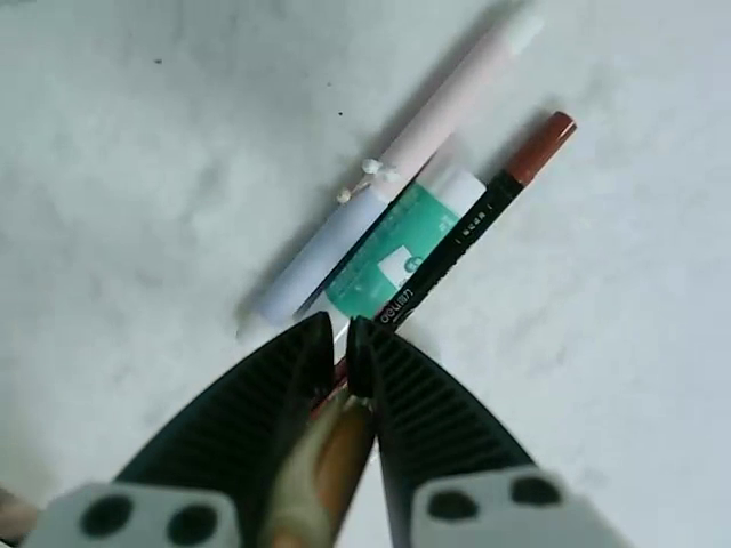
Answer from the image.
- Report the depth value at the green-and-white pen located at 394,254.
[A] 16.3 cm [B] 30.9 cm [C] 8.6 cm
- A
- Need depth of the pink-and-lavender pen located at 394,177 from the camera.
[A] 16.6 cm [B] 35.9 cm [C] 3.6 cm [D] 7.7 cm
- A
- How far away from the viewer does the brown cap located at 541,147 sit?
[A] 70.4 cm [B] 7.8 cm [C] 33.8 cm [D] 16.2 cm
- D
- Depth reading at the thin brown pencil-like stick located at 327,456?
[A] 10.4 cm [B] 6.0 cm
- A
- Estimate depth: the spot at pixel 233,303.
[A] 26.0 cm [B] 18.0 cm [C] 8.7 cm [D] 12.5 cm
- B
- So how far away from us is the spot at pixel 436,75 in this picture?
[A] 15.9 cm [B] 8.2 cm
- A
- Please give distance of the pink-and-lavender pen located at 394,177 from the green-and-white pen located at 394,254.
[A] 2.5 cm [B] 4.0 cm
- A
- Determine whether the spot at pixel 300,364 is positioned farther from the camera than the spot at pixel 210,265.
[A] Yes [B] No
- B
